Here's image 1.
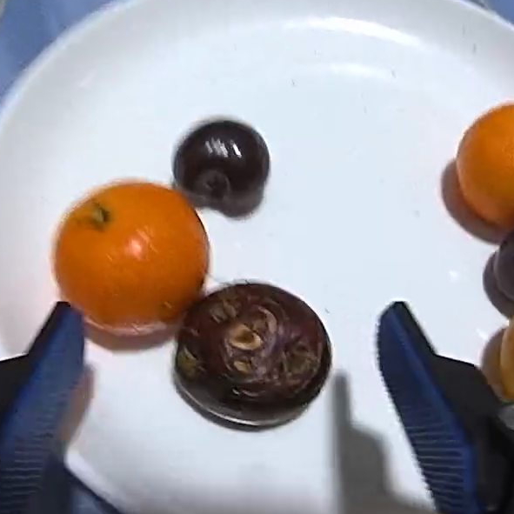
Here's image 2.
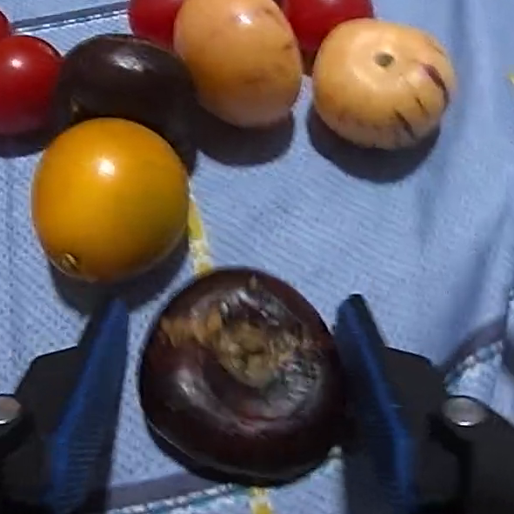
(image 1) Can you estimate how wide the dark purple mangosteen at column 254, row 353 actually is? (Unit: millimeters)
43
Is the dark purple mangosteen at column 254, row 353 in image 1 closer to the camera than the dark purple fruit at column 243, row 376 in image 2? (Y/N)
N
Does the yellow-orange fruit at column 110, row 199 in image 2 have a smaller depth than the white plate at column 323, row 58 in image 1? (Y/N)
Y
